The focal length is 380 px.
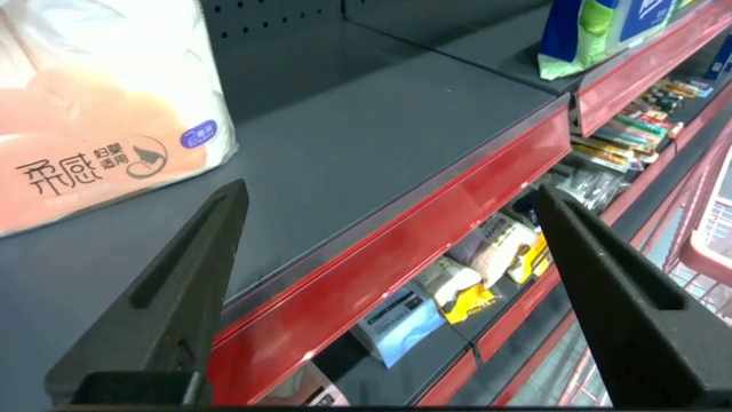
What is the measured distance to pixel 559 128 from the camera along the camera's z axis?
0.302 m

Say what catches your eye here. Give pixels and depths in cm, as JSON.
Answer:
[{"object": "toilet paper pack", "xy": [96, 109], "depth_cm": 19.0}]

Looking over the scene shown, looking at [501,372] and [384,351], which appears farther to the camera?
[501,372]

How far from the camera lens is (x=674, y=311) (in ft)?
0.253

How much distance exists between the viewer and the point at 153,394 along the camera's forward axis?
0.199ft

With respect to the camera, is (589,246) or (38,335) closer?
(589,246)

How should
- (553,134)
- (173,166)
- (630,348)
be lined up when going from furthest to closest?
(553,134), (173,166), (630,348)

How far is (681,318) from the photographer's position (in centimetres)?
7.6

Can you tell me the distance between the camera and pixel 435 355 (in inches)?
22.88

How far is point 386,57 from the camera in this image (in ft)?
1.247

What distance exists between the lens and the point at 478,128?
0.892 ft

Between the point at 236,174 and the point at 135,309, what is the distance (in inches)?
6.92

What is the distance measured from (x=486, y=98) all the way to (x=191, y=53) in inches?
8.68

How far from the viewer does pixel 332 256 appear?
19.4 centimetres

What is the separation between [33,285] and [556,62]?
0.402 meters

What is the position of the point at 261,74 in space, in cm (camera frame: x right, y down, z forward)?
(-9.8, -13.2, 35.9)

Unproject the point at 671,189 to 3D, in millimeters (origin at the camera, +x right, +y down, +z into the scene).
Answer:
(939, -68, 1114)

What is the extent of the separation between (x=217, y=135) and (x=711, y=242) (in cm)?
59.3
